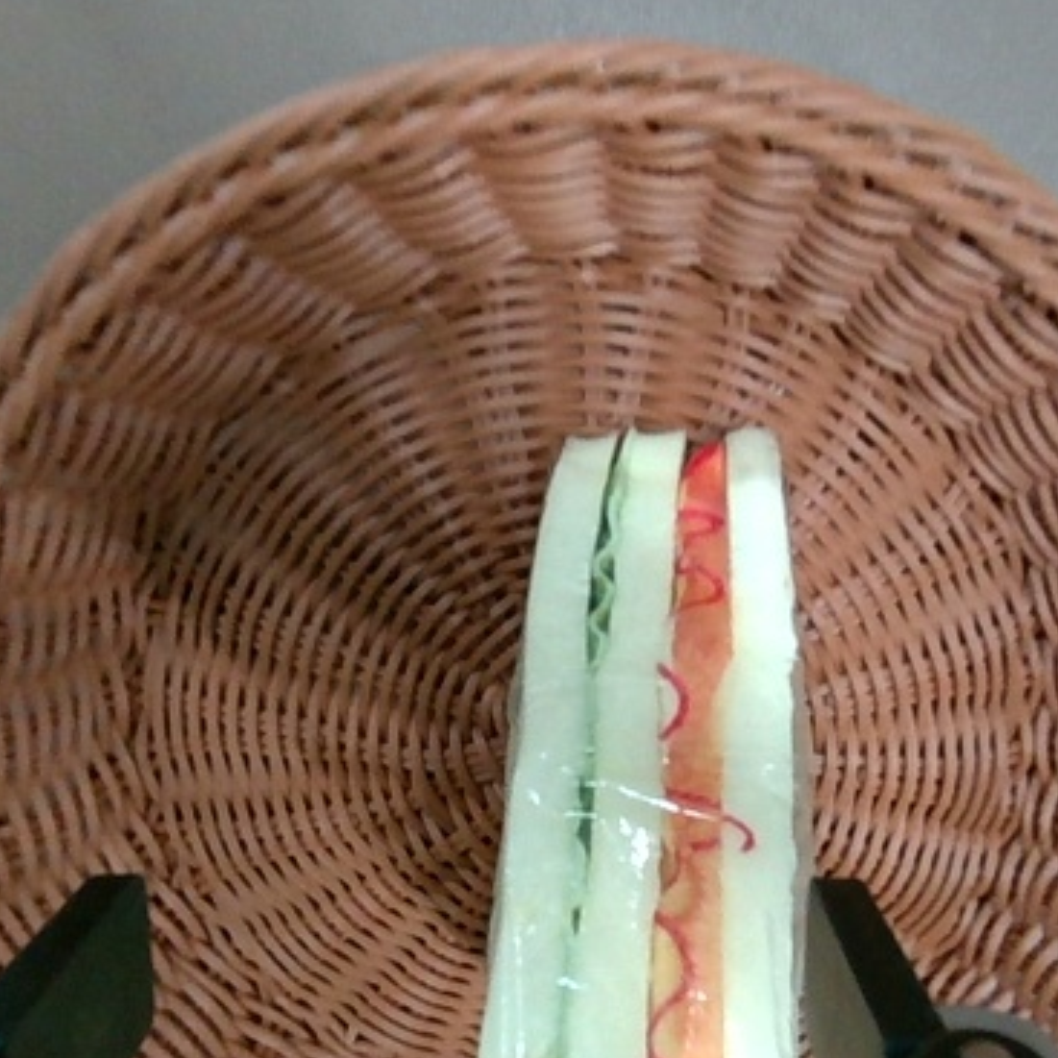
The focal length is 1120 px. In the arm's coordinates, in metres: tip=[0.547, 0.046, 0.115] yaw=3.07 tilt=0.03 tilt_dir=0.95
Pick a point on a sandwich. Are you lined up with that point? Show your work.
Sandwich: at (647, 840)
Going straight down, the gripper lands at: (502, 799)
Offset right in the picture ~ 0.025 m
Offset up in the picture ~ -0.004 m
Picture right, in the arm's axes = (cos(yaw), sin(yaw)) = (cos(3.07), sin(3.07)) = (-0.997, 0.072)
Picture up, in the arm's axes = (-sin(yaw), cos(yaw)) = (-0.072, -0.997)
Move = offset right * picture right + offset up * picture up = 0.025 * (-0.997, 0.072) + (-0.004) * (-0.072, -0.997) = (-0.025, 0.006) m
Goal = tip + move = (0.547, 0.046) + (-0.025, 0.006) = (0.522, 0.052) m
Length of the move = sqrt((-0.025)**2 + 0.006**2) = 0.026 m
Lined up (within 0.02 m)? 0.026 >= 0.02, so no
